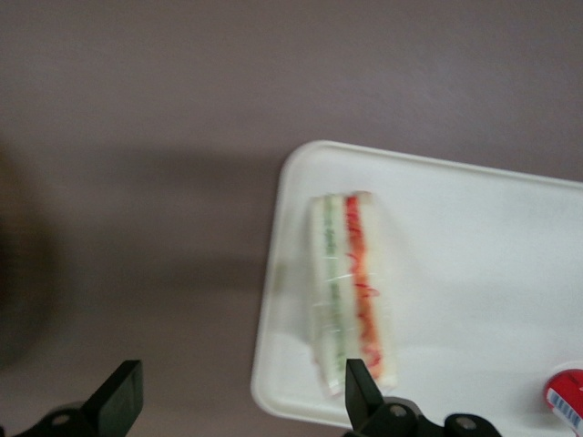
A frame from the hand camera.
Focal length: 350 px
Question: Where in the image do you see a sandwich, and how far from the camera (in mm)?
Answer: (354, 291), 255 mm

